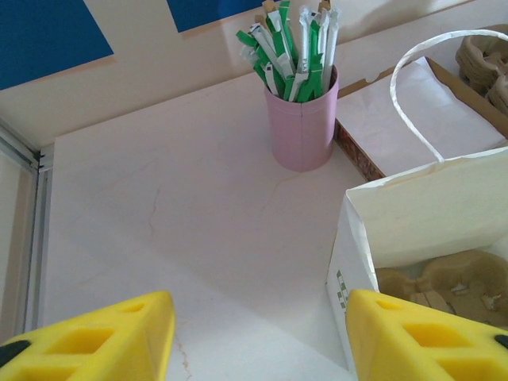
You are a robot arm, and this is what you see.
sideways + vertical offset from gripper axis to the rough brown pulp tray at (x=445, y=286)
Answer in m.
right 0.236 metres and down 0.205 metres
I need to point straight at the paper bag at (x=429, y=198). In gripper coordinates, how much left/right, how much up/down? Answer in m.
right 0.137 metres and down 0.041 metres
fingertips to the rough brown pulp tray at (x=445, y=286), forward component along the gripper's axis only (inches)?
9.0 inches
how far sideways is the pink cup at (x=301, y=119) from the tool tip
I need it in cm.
right 5.9 centimetres
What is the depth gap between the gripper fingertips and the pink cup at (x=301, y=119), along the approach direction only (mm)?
355 millimetres
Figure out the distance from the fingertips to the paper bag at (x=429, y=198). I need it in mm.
209 millimetres
